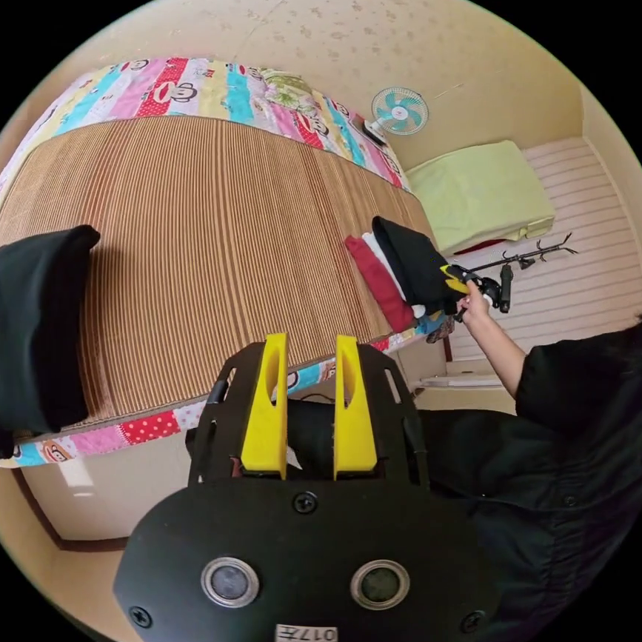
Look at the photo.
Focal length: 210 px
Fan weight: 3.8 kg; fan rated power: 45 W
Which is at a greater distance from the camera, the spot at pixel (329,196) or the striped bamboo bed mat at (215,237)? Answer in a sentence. Checking the spot at pixel (329,196) against the striped bamboo bed mat at (215,237), the farther from the camera turns out to be the spot at pixel (329,196).
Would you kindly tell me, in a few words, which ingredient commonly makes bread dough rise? Yeast
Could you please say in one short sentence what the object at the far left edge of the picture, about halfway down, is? It is a piece of folded black fabric.
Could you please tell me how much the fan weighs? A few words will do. 3.8 kg
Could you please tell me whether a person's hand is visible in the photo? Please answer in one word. Yes
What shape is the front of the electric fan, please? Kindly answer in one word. Round
